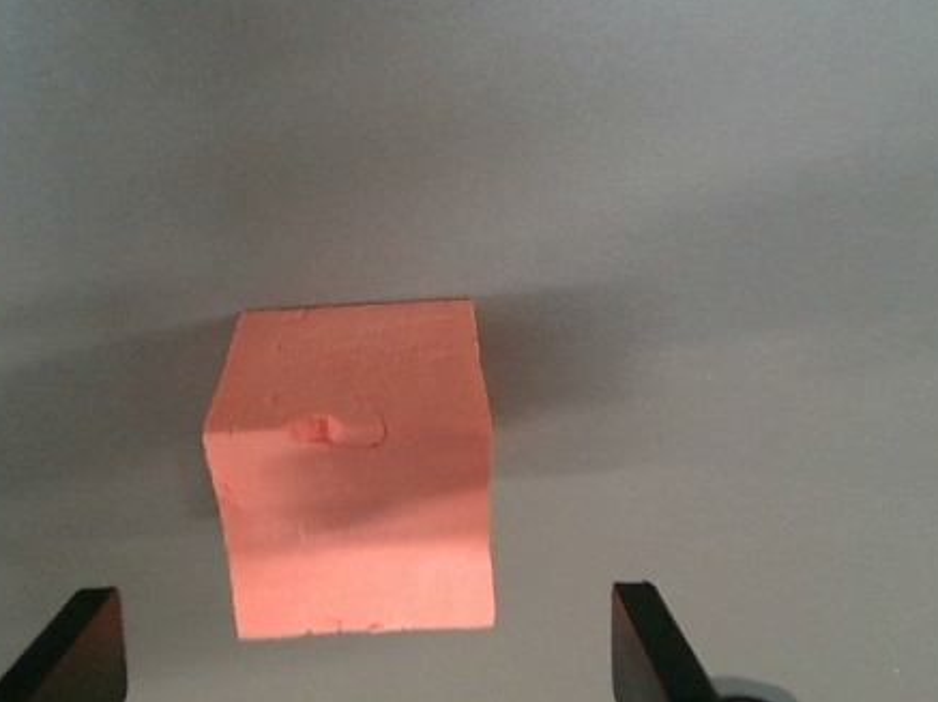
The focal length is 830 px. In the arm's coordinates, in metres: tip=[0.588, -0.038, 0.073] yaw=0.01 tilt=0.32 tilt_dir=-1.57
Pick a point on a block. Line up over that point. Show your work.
Block: at (348, 449)
Where the gripper would land: (375, 507)
Gap right in the image ~ -0.005 m
Gap up in the image ~ 0.016 m
Image right, in the arm's axes = (cos(yaw), sin(yaw)) = (cos(0.01), sin(0.01)) = (1.000, 0.010)
Image up, in the arm's axes = (-sin(yaw), cos(yaw)) = (-0.010, 1.000)
Move = gap right * image right + gap up * image up = -0.005 * (1.000, 0.010) + 0.016 * (-0.010, 1.000) = (-0.005, 0.016) m
Target = tip + move = (0.588, -0.038) + (-0.005, 0.016) = (0.583, -0.022) m
Distance to move = sqrt((-0.005)**2 + 0.016**2) = 0.017 m
Lined up to begin with (within 0.02 m)? 0.017 < 0.02, so yes
